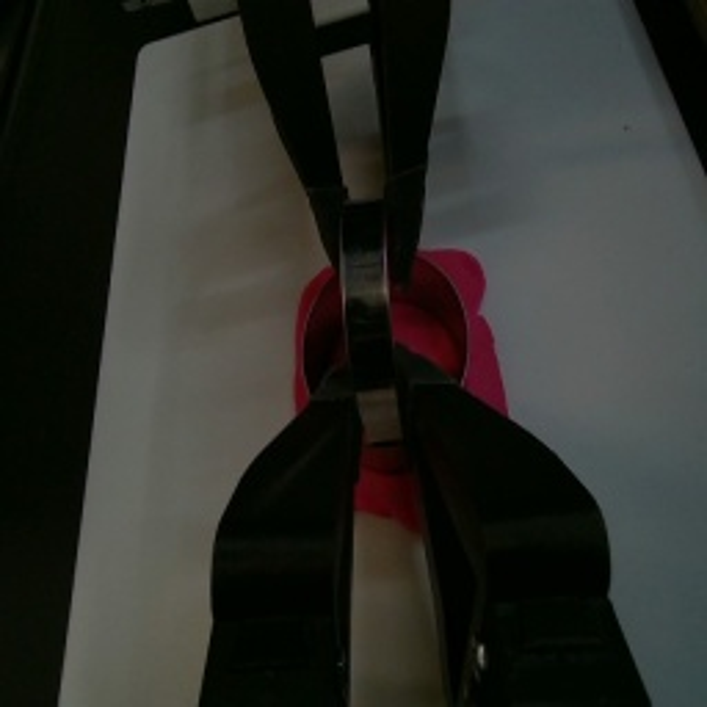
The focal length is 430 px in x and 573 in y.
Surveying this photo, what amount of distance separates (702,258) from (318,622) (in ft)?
0.727

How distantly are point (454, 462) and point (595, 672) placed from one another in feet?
0.117

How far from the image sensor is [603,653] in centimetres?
6.5

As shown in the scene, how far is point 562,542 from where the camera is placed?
0.231 ft

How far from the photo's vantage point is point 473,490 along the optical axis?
0.081 meters

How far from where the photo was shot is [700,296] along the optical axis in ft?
0.639

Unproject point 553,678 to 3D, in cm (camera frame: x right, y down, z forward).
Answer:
(3.0, 3.6, 6.3)

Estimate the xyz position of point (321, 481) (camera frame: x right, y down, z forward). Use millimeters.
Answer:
(-6, 19, 87)

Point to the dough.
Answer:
(465,335)

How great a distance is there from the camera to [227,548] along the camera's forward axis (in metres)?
0.072

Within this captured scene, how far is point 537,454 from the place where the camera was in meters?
0.089

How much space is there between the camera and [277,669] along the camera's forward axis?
65mm

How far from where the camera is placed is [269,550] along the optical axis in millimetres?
71
